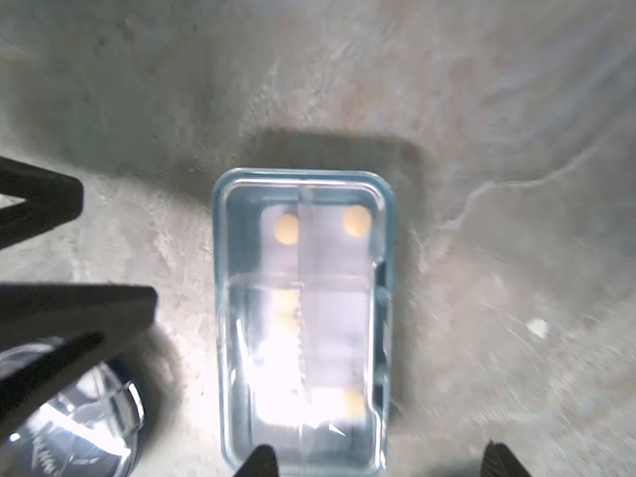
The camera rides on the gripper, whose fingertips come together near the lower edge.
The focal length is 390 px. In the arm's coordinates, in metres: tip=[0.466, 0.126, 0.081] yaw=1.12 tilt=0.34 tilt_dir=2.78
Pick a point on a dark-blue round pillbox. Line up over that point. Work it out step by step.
Dark-blue round pillbox: pixel (68, 443)
Going straight down, the gripper lands at: (377, 349)
Offset right in the image ≈ -0.133 m
Offset up in the image ≈ -0.038 m
Image right, in the arm's axes = (cos(yaw), sin(yaw)) = (cos(1.12), sin(1.12)) = (0.436, 0.900)
Image up, in the arm's axes = (-sin(yaw), cos(yaw)) = (-0.900, 0.436)
Move = offset right · image right + offset up · image up = -0.133 · (0.436, 0.900) + (-0.038) · (-0.900, 0.436) = (-0.024, -0.136) m
New position = tip + move = (0.466, 0.126) + (-0.024, -0.136) = (0.442, -0.010) m
Distance to move = √((-0.024)² + (-0.136)²) = 0.138 m
Lined up to begin with (within 0.02 m)? 0.138 ≥ 0.02, so no
